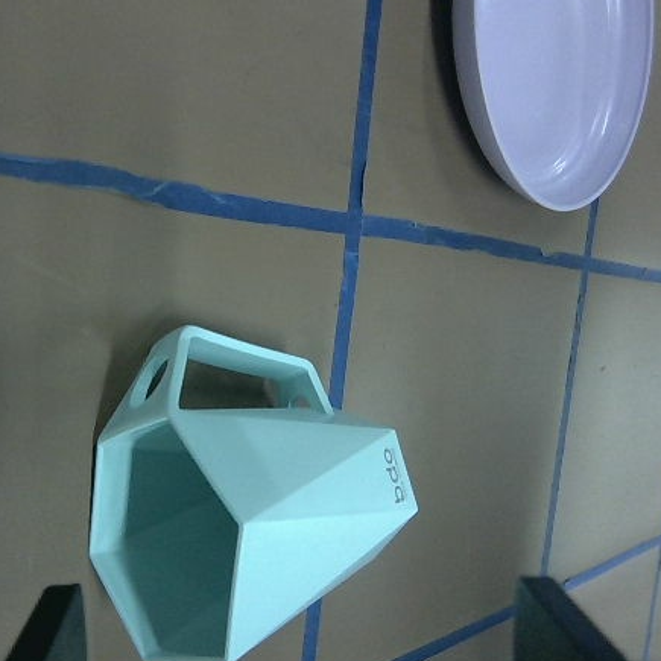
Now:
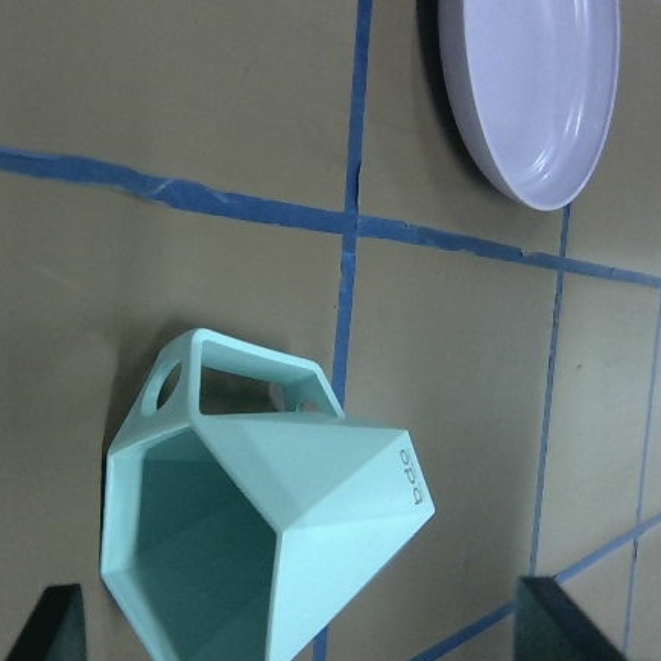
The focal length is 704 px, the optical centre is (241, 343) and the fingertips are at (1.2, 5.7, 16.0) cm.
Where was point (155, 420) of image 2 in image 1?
[141, 412]
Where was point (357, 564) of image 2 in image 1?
[327, 558]
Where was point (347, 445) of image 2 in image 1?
[325, 443]
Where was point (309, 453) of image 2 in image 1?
[282, 450]
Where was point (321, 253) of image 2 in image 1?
[321, 252]
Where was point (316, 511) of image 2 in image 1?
[284, 505]
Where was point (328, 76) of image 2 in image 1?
[333, 79]
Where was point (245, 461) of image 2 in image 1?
[216, 455]
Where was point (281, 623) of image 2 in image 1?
[243, 611]
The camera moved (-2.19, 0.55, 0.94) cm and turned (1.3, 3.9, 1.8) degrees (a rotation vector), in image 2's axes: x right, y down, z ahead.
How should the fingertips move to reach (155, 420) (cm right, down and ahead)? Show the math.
Match in image 1: (141, 412)
Lens distortion: small
Without the rotation = (141, 412) rotated by (-1.3, -3.9, -1.8) degrees = (94, 433)
Parallax in x = 94 - 155 = -61 px
Pixels from centre = 94 - 241 = -147 px
Depth = (focal length * move right - pixels from centre * move ahead) / parallax = (704 * (-2.19) - (-147) * 0.94) / (-61) = (-1541.76 - (-138.18)) / (-61) = -1403.58 / (-61) = 23.0 cm
Right of the camera = (x - centre x) * depth / focal length = (155 - 241) * 23.0 / 704 = -2.8 cm
Down from the camera = (y - centre y) * depth / focal length = (420 - 343) * 23.0 / 704 = 2.5 cm
Offset = (right, down, depth) - fingertips = (-2.8, 2.5, 23.0) - (1.2, 5.7, 16.0) = (-4.0, -3.2, 7.0) cm
Between the fingers? no
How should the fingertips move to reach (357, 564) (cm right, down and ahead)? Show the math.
Match in image 1: (327, 558)
Lens distortion: small
Without the rotation = (327, 558) rotated by (-1.3, -3.9, -1.8) degrees = (286, 572)
Parallax in x = 286 - 357 = -71 px
Pixels from centre = 286 - 241 = 45 px
Depth = (focal length * move right - pixels from centre * move ahead) / parallax = (704 * (-2.19) - 45 * 0.94) / (-71) = (-1541.76 - 42.3) / (-71) = -1584.06 / (-71) = 22.3 cm
Right of the camera = (x - centre x) * depth / focal length = (357 - 241) * 22.3 / 704 = 3.7 cm
Down from the camera = (y - centre y) * depth / focal length = (564 - 343) * 22.3 / 704 = 7.0 cm
Offset = (right, down, depth) - fingertips = (3.7, 7.0, 22.3) - (1.2, 5.7, 16.0) = (2.5, 1.3, 6.3) cm
Between the fingers? no
